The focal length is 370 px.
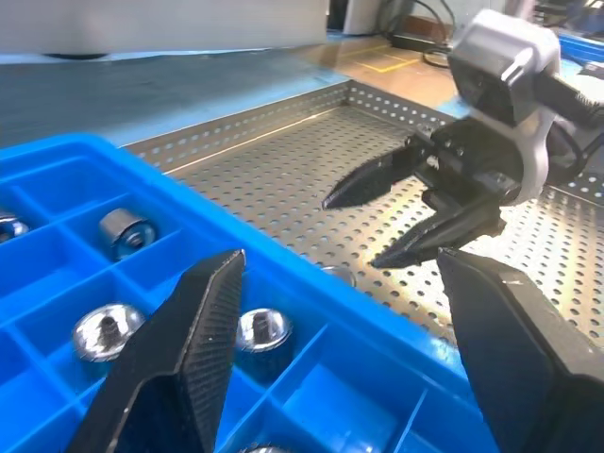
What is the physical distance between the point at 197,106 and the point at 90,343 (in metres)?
0.388

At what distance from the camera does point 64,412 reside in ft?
0.462

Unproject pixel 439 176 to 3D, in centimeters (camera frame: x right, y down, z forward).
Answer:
(8.6, -3.1, 23.3)

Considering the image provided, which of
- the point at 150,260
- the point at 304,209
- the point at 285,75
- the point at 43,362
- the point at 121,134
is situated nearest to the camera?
the point at 43,362

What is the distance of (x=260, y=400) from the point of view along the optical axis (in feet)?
0.520

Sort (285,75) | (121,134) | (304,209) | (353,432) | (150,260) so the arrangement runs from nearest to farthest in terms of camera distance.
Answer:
(353,432) < (150,260) < (304,209) < (121,134) < (285,75)

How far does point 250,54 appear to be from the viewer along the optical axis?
0.732 metres

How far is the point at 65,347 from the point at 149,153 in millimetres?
200

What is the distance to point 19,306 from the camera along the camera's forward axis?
0.209m

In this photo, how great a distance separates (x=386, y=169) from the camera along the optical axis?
234mm

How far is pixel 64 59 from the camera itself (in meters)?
0.543

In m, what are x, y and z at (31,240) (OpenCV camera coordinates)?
(-0.161, 0.008, 0.215)

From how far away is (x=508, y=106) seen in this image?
178 mm

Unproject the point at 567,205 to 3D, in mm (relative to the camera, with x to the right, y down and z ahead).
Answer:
(307, -25, 425)

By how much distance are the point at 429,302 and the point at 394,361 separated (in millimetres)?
107

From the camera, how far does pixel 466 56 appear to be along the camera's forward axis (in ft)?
0.588

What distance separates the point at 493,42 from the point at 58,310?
9.78 inches

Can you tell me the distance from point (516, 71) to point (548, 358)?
148mm

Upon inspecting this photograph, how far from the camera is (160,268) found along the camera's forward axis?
0.233 metres

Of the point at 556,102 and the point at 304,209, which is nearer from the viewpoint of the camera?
the point at 556,102

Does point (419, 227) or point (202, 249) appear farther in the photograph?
point (202, 249)

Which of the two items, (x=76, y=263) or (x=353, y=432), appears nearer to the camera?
(x=353, y=432)

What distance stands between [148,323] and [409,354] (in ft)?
0.456
